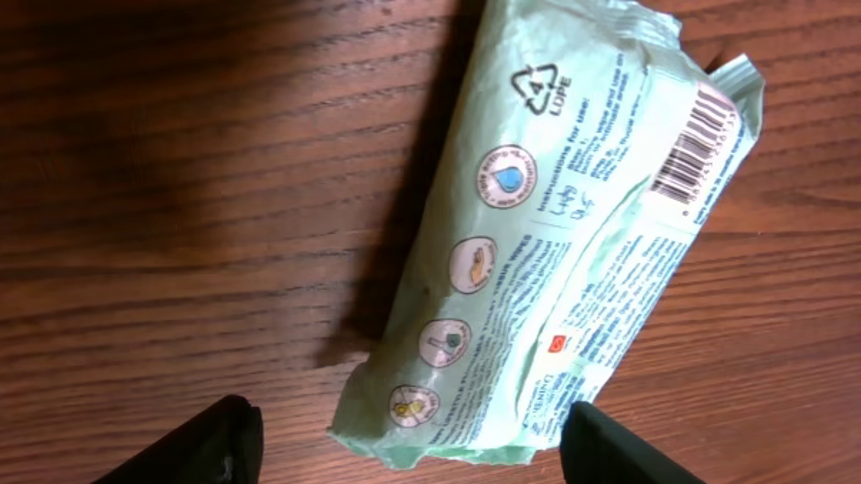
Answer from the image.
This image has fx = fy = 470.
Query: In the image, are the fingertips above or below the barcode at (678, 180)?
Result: below
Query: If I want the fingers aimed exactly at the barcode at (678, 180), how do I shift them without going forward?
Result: right: 0.062 m, up: 0.043 m
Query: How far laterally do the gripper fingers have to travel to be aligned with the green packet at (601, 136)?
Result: right: 0.040 m
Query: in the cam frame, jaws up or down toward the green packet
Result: up
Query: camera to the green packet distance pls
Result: 0.091 m
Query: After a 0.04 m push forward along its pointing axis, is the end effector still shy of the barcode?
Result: no
